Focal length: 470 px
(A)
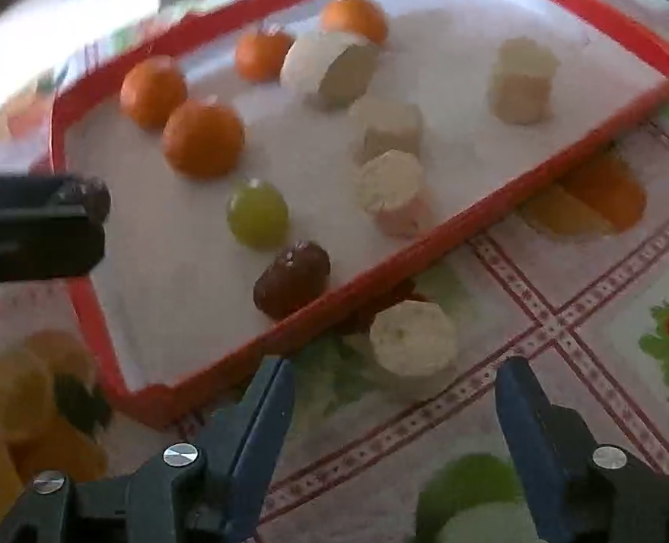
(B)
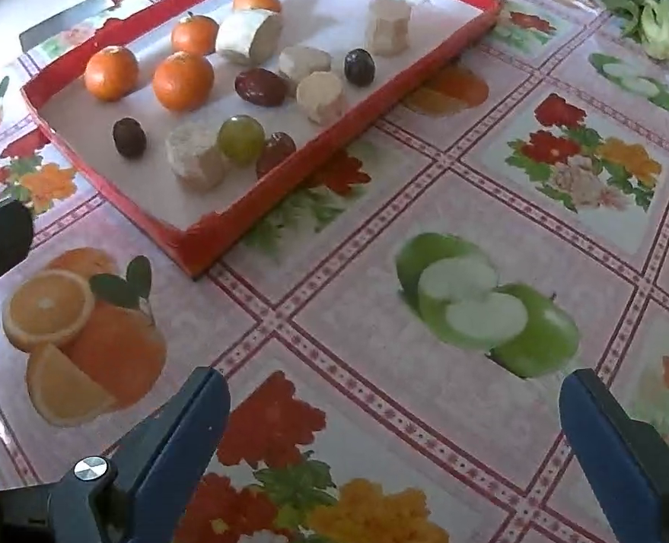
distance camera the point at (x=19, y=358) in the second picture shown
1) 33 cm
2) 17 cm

2)

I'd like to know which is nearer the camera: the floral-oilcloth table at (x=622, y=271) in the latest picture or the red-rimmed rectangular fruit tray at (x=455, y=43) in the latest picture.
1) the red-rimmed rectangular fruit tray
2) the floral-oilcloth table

2)

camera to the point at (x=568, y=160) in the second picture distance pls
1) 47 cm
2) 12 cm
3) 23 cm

3)

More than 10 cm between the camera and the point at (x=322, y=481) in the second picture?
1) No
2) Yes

2)

